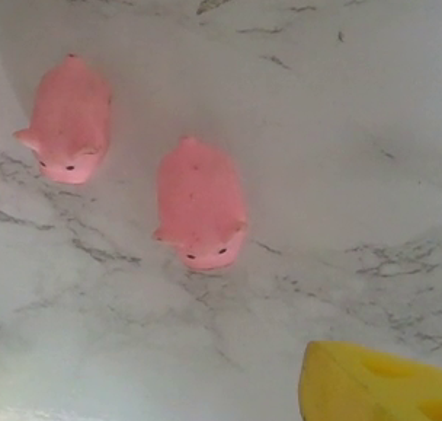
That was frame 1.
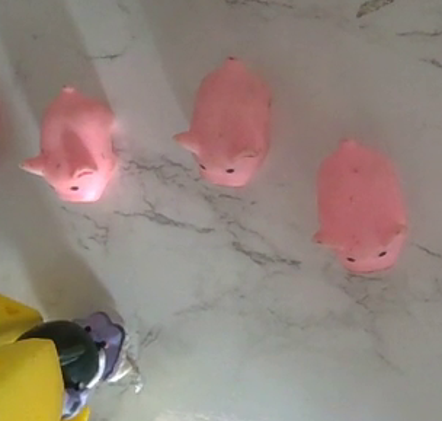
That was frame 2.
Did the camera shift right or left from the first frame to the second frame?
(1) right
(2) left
(2)
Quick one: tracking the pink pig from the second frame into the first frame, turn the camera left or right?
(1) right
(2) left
(2)
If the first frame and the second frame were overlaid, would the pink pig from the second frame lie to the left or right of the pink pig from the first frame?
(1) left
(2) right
(2)
